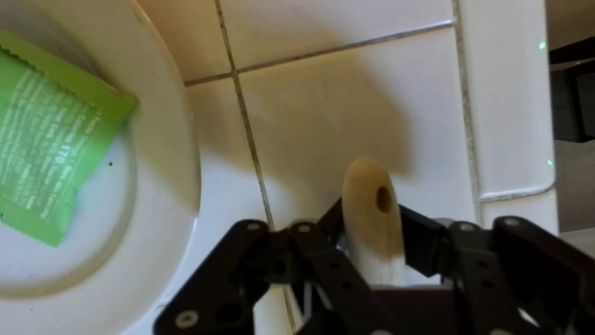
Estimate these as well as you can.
Which one's further back, point (122, 232) or point (359, 230)? -> Point (122, 232).
What's the camera depth reading for point (457, 235), in mm? -> 121 mm.
Estimate the distance between the camera and point (338, 21). Measure in mm. -> 156 mm.
Determine whether point (132, 260) is located at a distance greater than 400 mm from the camera. -> No.
From where this photo was taken, how far away is point (458, 155), in mm? -> 164 mm.
